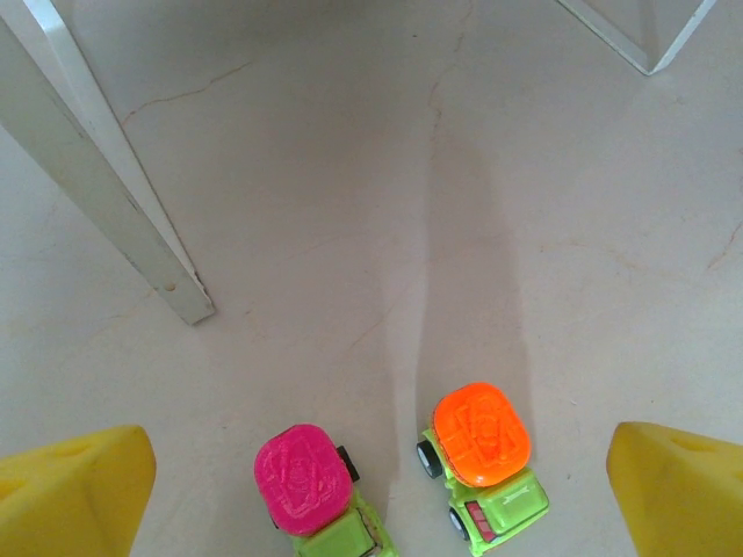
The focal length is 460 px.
Q1. Is the orange truck at column 482, row 447 to the gripper's left or to its right?
A1. right

Q2. To center the gripper on the pink-topped truck at column 308, row 482, go left or right?
A2. left

Q3. What is the projected distance from the fingertips to the pink-topped truck at column 308, row 482 along the approach direction in mm?
A3. 24

Q4. How far forward along the gripper's pointing direction does the orange truck at column 482, row 447 sit relative to the gripper's fingertips in mm?
A4. 32

